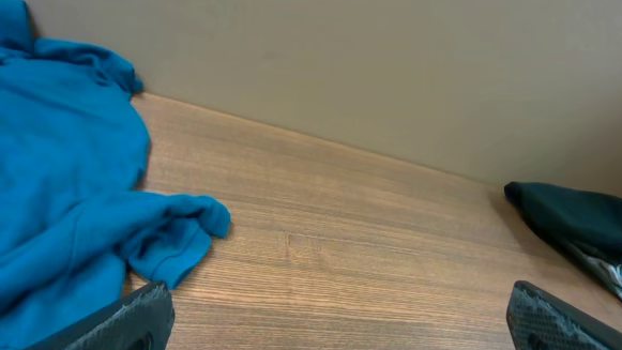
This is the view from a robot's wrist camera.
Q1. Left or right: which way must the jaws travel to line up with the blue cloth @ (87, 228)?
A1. The blue cloth @ (87, 228)? left.

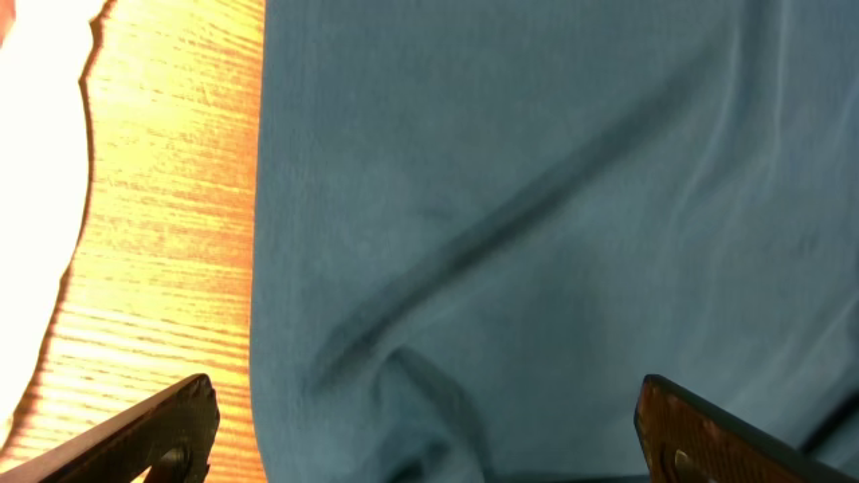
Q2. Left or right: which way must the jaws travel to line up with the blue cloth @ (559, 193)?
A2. The blue cloth @ (559, 193)? right.

